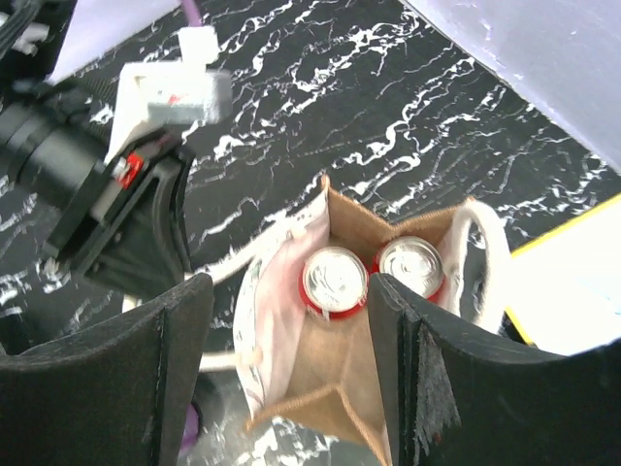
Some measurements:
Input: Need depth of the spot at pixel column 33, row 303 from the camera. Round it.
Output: 45 centimetres
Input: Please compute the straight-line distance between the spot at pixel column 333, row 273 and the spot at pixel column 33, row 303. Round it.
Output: 38 centimetres
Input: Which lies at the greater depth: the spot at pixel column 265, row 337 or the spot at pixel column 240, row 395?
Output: the spot at pixel column 240, row 395
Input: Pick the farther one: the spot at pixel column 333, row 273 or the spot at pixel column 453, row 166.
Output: the spot at pixel column 453, row 166
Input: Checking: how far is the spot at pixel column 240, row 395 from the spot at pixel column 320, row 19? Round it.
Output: 53 centimetres
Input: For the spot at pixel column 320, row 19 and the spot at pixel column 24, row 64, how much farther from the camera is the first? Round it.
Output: 37 centimetres
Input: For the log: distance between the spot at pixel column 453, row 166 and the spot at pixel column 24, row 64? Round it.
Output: 43 centimetres
